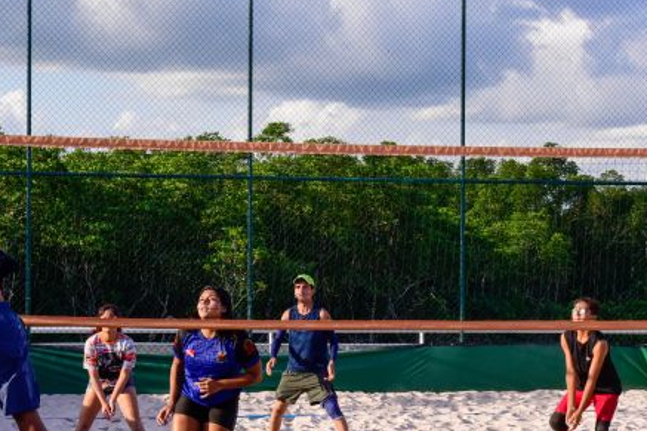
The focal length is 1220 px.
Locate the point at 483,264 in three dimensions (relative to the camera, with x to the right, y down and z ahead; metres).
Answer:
(1.90, 0.58, 14.49)

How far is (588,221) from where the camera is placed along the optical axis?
14506mm

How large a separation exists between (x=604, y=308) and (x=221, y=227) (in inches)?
184

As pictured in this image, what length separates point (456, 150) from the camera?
22.6ft

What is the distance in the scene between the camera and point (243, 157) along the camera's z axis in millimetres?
14711

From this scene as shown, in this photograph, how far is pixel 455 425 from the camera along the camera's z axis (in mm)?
10524

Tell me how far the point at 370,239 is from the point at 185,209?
2.25m

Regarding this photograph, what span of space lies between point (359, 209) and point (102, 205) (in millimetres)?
2955

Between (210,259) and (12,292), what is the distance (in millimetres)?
2325

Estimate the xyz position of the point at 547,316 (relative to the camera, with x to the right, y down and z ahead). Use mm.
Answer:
(2792, 1257, 15200)

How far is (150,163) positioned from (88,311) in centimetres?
212

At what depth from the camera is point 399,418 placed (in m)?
11.0

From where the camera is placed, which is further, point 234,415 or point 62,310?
point 62,310

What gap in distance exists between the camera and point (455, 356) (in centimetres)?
1331

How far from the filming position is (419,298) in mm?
14842

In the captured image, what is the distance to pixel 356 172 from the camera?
15138 millimetres

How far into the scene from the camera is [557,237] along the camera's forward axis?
1470 centimetres

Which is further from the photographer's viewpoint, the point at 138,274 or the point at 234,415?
the point at 138,274

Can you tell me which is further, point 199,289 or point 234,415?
point 199,289

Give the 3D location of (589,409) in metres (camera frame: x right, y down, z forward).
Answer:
(2.53, 1.84, 11.54)

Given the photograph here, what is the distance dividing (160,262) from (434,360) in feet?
12.1
